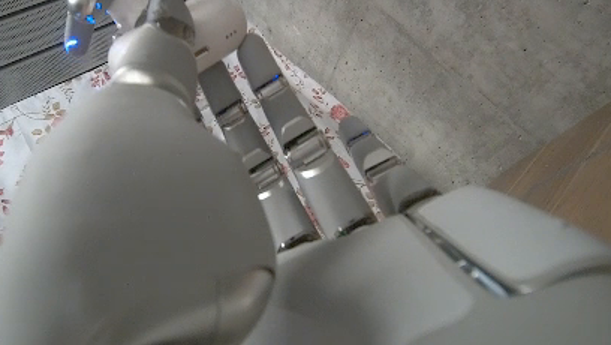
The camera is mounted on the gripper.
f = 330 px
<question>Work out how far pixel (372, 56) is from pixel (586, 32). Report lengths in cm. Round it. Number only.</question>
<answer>45</answer>
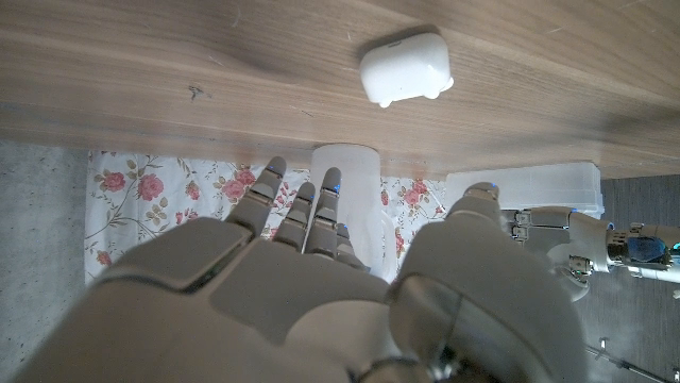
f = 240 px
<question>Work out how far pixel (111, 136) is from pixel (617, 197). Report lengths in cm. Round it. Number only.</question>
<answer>243</answer>
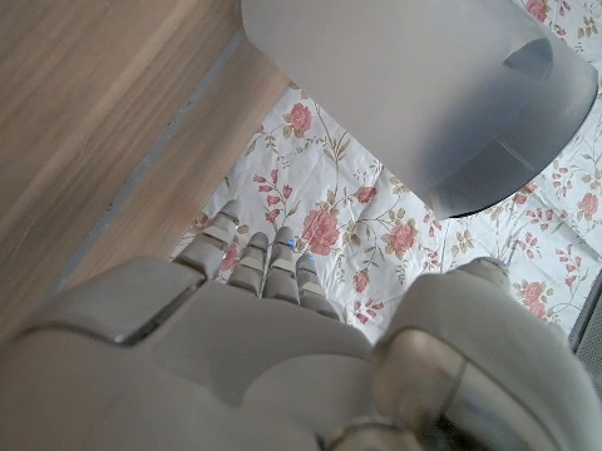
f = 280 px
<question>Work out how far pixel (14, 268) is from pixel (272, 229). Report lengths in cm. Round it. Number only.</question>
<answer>39</answer>
